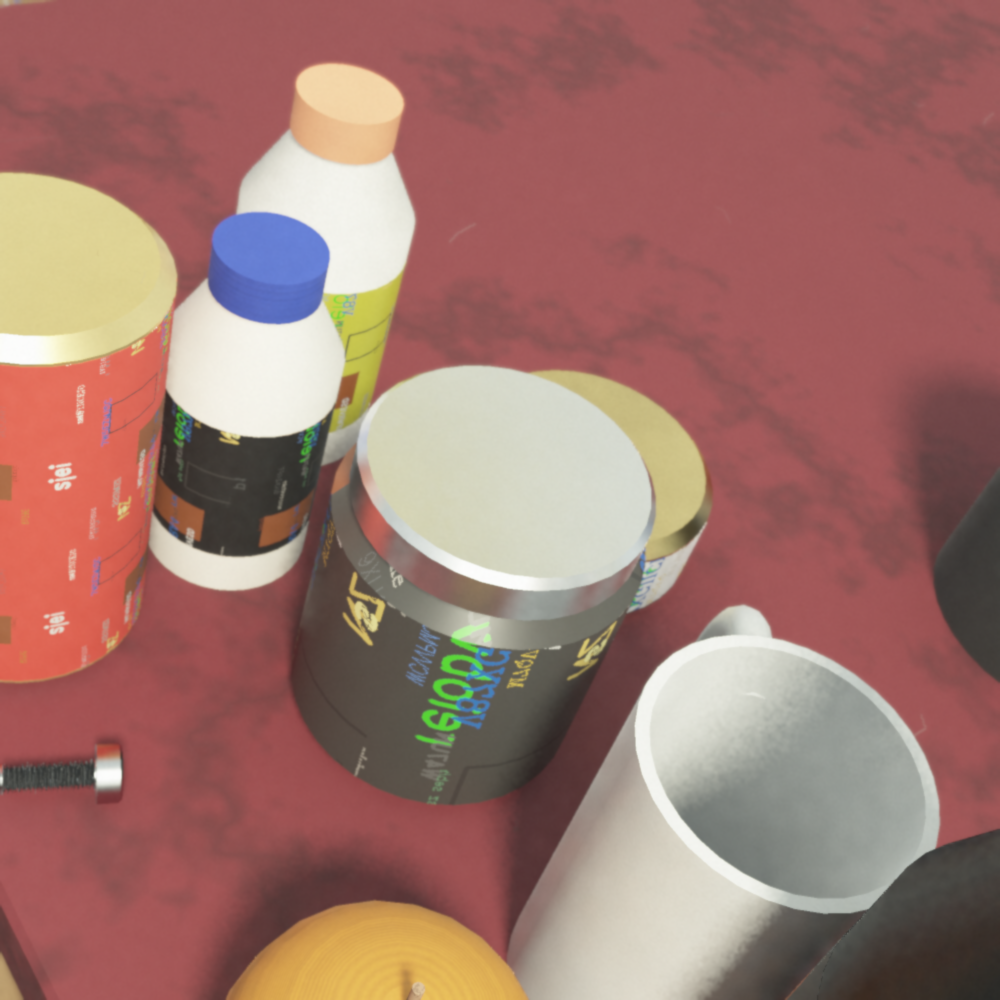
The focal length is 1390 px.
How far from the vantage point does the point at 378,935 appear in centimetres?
28.3

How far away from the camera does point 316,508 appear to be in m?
0.444

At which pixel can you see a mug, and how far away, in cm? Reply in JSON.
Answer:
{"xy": [755, 797], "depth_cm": 34.1}

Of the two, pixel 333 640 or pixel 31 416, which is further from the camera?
pixel 333 640

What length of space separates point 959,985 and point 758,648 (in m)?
0.110

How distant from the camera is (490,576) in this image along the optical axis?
12.34 inches

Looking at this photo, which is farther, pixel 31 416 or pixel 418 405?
pixel 418 405

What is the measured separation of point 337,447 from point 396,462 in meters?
0.130

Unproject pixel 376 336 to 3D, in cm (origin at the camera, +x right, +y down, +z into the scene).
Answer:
(-3.8, -5.0, 42.9)

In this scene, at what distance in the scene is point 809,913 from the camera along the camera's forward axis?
26.3cm

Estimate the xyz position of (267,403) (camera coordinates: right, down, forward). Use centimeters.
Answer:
(-6.0, -2.5, 36.1)

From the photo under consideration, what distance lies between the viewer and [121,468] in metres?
0.330

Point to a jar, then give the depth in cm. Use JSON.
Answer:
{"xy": [469, 582], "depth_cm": 31.5}

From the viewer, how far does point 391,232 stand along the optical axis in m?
0.402

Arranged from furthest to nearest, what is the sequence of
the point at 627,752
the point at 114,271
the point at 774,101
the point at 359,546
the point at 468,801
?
the point at 774,101 → the point at 468,801 → the point at 359,546 → the point at 114,271 → the point at 627,752

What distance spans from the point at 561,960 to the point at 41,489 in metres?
0.160

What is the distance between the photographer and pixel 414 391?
349 millimetres

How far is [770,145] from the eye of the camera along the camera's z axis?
68.5cm
